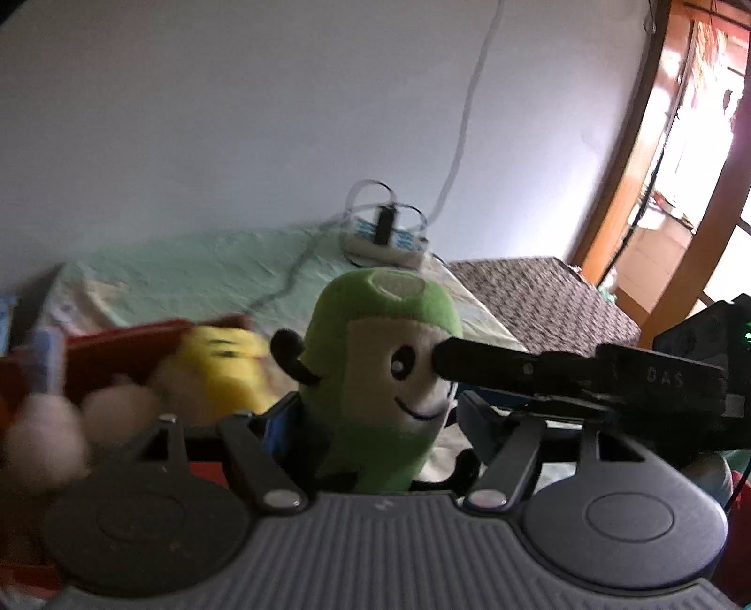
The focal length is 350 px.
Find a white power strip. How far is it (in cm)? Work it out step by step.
Position in the image: (405, 250)
Endpoints: (344, 233), (427, 255)
Size in pixels = sqrt((427 - 344)^2 + (255 - 233)^2) = 86 px
Real size ≈ 16.7 cm
Depth = focal length * real size / size in pixels = 350 * 16.7 / 86 = 68.0 cm
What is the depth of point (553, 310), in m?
0.940
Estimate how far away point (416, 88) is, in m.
0.624
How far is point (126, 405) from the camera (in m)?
0.181
